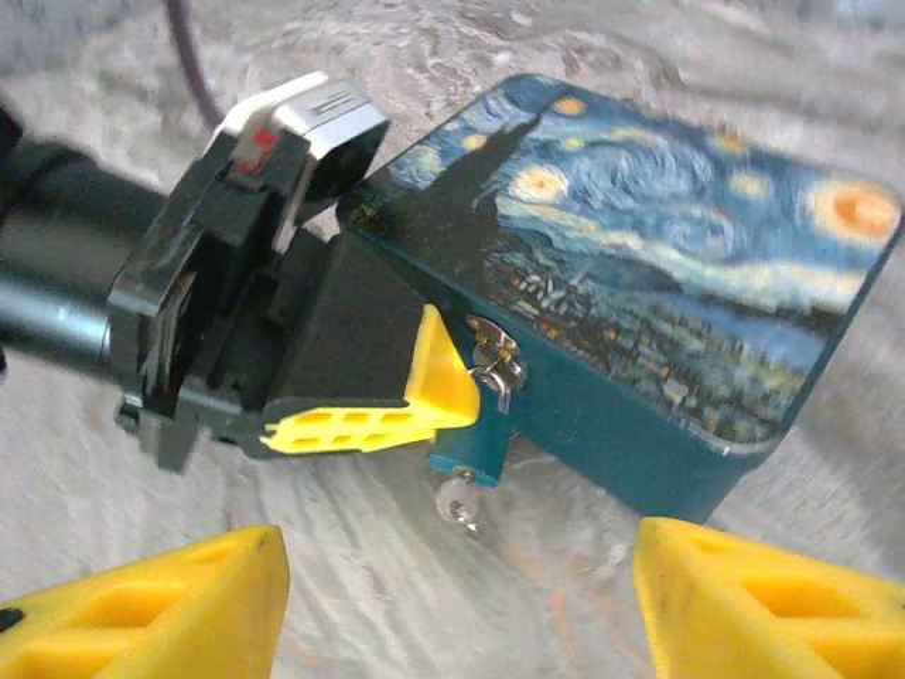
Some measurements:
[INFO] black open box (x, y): can't see any black open box
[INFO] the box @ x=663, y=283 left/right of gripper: right
